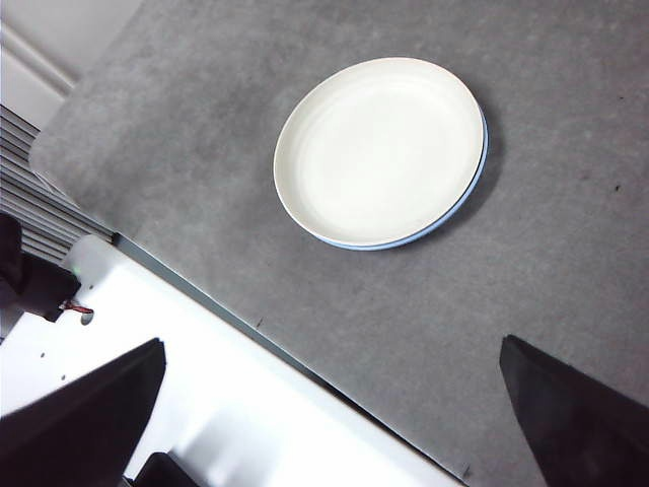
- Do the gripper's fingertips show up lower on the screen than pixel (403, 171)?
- Yes.
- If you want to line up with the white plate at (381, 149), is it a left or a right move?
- Right.
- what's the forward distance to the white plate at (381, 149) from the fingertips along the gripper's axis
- About 0.354 m.
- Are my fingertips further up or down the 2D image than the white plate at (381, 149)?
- Down.
